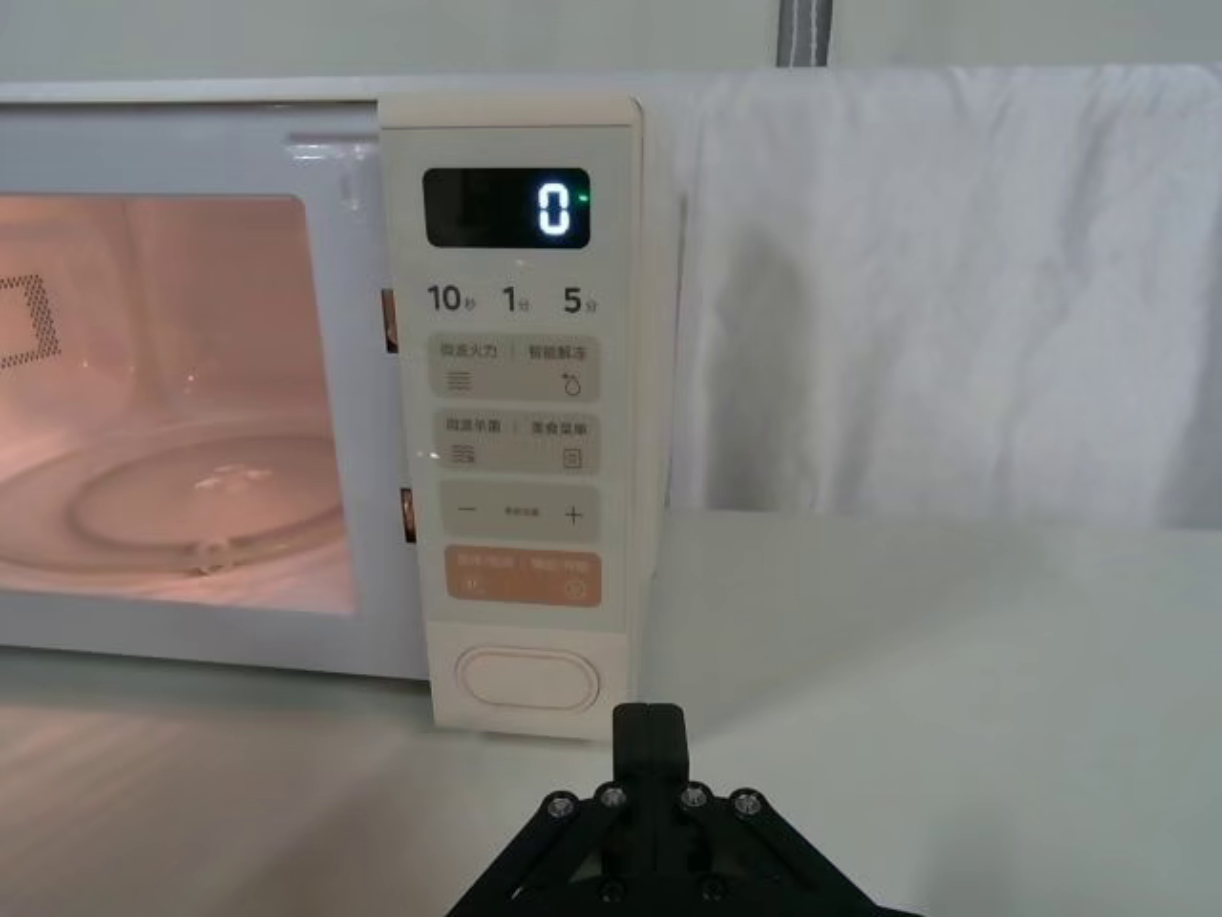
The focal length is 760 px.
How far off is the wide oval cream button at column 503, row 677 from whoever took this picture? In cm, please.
I'd estimate 29.8 cm.
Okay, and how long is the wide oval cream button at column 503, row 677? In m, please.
Around 0.057 m long.
